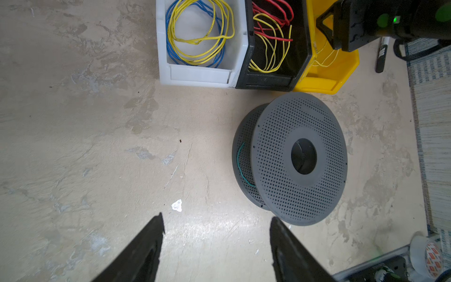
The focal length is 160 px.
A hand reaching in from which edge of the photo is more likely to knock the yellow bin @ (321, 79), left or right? right
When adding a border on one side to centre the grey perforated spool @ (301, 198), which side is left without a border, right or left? left
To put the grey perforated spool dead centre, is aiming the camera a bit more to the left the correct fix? no
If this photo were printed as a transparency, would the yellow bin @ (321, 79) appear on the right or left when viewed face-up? right
